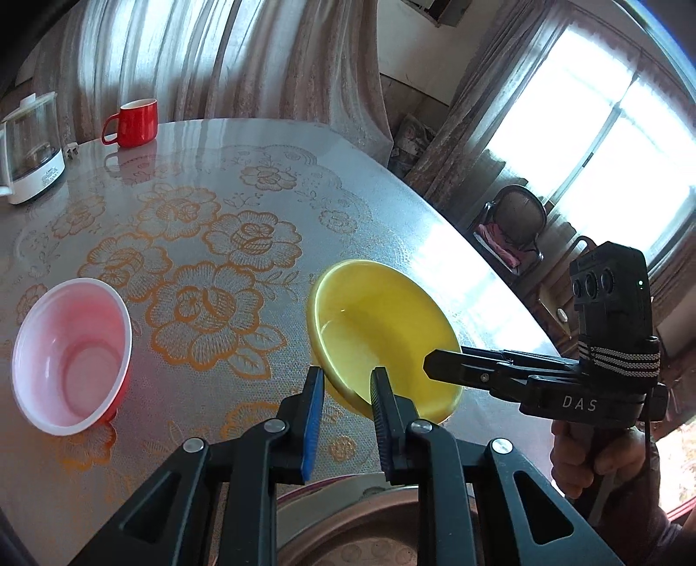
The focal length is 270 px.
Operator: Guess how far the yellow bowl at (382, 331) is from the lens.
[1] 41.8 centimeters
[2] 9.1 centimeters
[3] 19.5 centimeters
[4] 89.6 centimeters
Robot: [3]
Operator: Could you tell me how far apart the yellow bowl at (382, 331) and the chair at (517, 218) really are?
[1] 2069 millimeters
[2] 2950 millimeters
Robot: [1]
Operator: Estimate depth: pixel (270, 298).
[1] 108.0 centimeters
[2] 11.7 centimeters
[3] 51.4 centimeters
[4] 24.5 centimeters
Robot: [4]
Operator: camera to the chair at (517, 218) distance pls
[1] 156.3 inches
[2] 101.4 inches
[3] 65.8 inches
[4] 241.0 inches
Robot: [3]
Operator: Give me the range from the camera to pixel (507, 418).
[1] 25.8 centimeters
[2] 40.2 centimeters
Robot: [1]
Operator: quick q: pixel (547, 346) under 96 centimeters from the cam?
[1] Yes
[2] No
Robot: [1]
